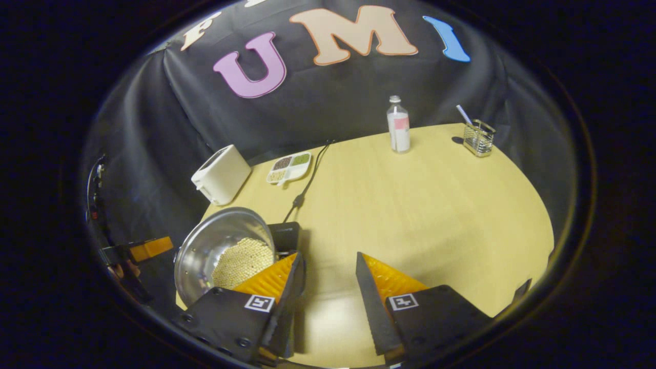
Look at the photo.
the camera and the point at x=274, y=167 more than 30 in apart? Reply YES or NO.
NO

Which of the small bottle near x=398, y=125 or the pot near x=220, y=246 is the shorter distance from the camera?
pot

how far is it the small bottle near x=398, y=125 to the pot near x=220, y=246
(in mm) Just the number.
589

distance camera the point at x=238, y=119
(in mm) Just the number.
567

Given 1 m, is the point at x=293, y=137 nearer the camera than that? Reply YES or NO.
YES

